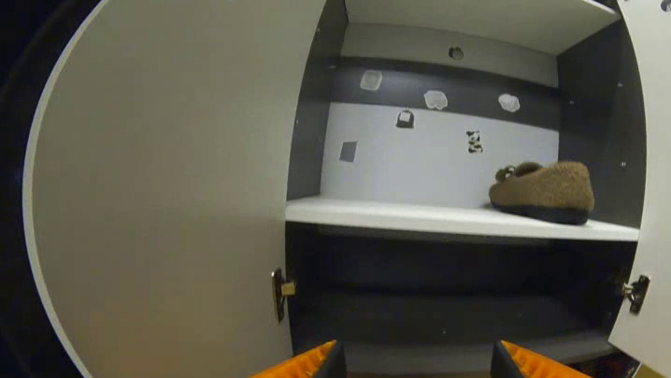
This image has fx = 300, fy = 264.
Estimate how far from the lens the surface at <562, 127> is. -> 465 millimetres
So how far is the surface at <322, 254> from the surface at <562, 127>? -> 556 millimetres
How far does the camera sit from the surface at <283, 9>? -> 206 millimetres
